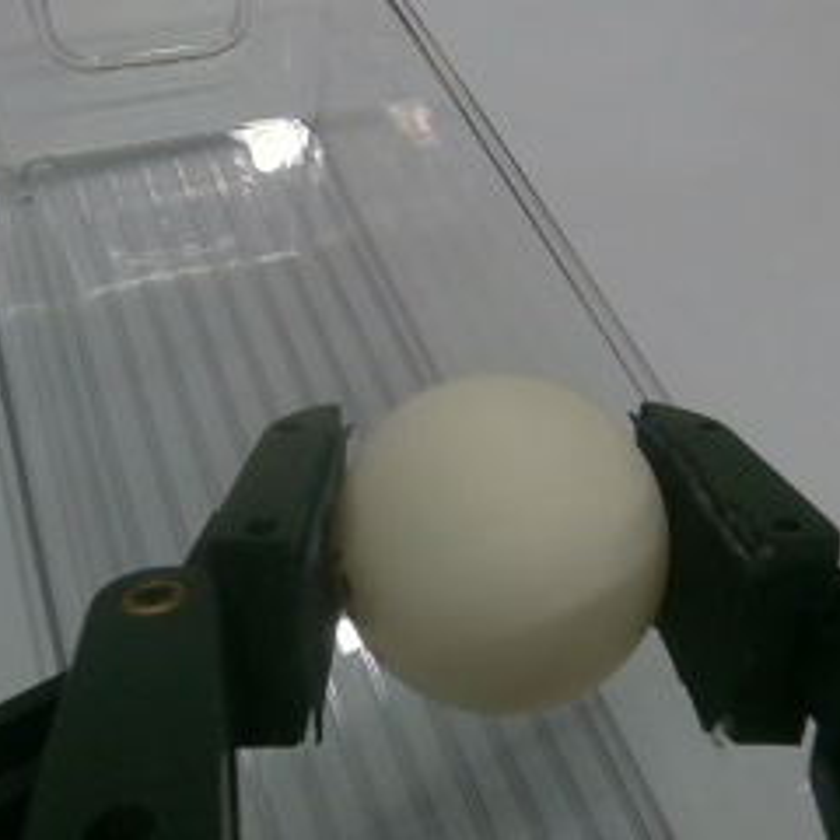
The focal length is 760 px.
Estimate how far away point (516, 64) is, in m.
0.289
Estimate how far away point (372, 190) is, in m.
0.246
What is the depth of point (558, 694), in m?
0.084
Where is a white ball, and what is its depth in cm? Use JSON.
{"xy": [502, 530], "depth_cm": 8.1}
